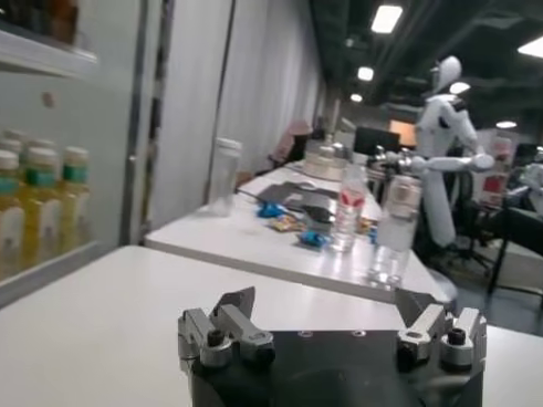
The camera is separated from the point at [530, 27] by 5.20 m.
The depth of the point at [458, 113] is 1.94 m.
Going straight from the point at [141, 311] to the point at [331, 194] covers 1.26 m.
From where the picture was taken, the point at [406, 44] is about 6.48 m away.
The vector from the point at [530, 27] to the point at [458, 113] has a length of 4.86 m.
The depth of the point at [141, 311] is 0.45 m.
From the lens, the point at [129, 264] is about 0.58 m away.
